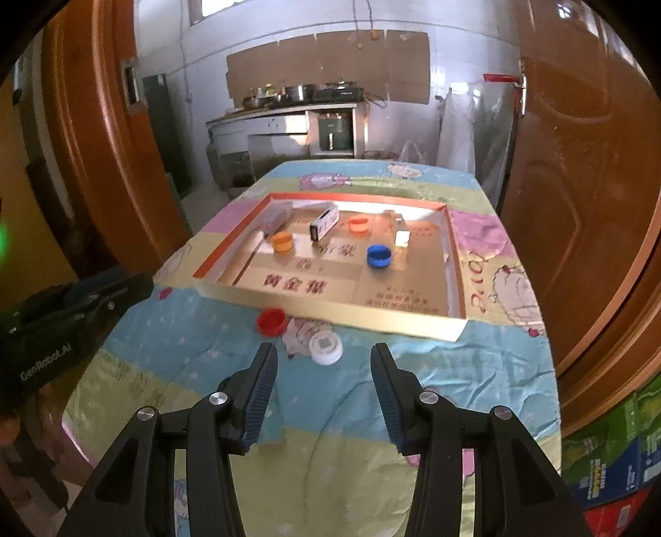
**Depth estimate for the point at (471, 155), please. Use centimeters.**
Roughly 113.7 cm.

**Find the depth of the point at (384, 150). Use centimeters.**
The point at (384, 150) sits about 190.5 cm away.

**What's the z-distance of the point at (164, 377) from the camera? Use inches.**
Roughly 8.3 in.

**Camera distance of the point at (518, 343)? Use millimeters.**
Maybe 205 mm.

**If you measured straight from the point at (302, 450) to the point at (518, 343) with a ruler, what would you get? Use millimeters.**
That's roughly 232 mm.

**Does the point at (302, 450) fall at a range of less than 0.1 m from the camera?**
No.

